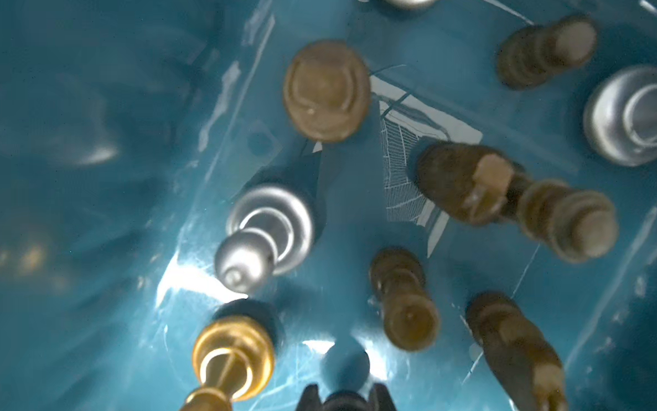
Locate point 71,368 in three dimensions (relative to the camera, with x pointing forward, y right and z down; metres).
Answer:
(0.105, -0.068, 0.041)

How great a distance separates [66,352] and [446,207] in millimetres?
101

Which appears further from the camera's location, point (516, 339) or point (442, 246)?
point (442, 246)

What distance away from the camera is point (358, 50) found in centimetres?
10.5

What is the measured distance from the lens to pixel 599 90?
9.8 centimetres

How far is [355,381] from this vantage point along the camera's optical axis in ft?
0.41

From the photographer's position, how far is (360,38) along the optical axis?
0.10 metres

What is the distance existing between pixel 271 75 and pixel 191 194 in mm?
41

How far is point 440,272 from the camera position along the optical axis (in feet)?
0.38

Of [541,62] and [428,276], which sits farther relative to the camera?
[428,276]

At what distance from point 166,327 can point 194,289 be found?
0.048 ft

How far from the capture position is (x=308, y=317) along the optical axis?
0.395ft

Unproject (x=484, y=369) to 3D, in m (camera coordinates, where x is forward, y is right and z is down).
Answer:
(0.121, 0.052, 0.050)

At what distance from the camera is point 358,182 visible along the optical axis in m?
0.11

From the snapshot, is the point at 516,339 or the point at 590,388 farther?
the point at 590,388

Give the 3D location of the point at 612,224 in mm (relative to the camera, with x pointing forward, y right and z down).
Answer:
(63, 51, 3)

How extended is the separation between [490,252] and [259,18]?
0.10m

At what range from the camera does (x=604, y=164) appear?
4.25 inches

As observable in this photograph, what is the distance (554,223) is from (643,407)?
0.08 metres

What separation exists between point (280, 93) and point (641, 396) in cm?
13.3

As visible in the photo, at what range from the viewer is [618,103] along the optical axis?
96 mm
